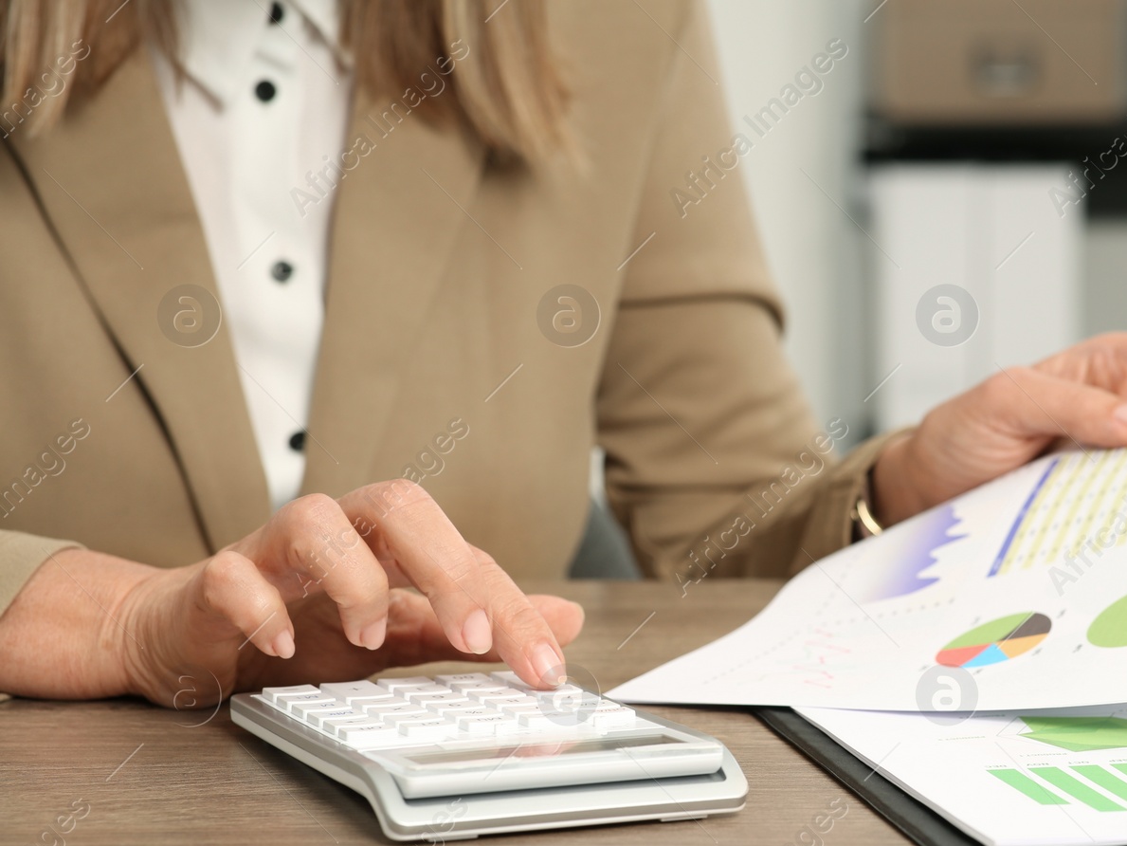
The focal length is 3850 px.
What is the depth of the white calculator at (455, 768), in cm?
133.1
